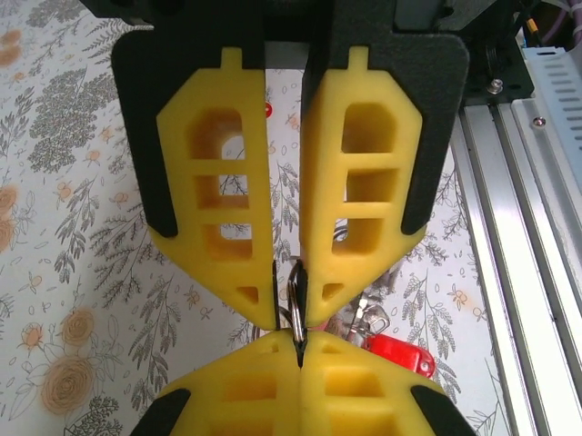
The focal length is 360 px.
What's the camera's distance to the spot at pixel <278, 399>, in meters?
Around 0.061 m.
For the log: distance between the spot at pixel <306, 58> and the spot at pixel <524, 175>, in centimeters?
About 27.1 cm apart.
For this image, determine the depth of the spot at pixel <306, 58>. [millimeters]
The camera is 101 mm from the spot at pixel <306, 58>.
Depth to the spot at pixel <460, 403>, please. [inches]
About 8.9 in.
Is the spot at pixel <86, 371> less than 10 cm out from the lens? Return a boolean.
false
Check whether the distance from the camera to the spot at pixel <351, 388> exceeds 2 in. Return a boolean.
true
